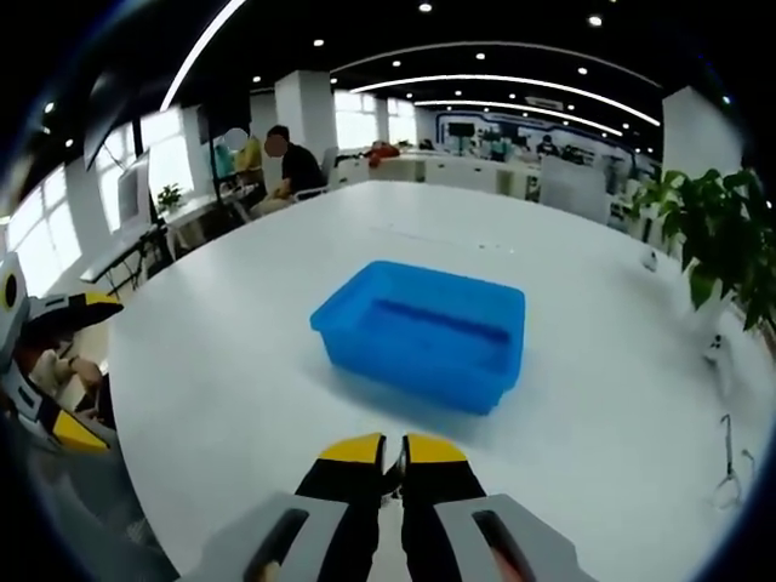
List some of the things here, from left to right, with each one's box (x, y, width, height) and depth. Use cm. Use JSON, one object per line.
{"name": "office chair", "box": [292, 147, 46, 55], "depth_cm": 180.1}
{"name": "blue plastic bin", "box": [310, 261, 215, 154], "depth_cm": 25.4}
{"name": "computer monitor", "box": [447, 122, 28, 15], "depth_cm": 430.2}
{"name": "computer monitor", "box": [498, 122, 23, 21], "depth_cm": 388.8}

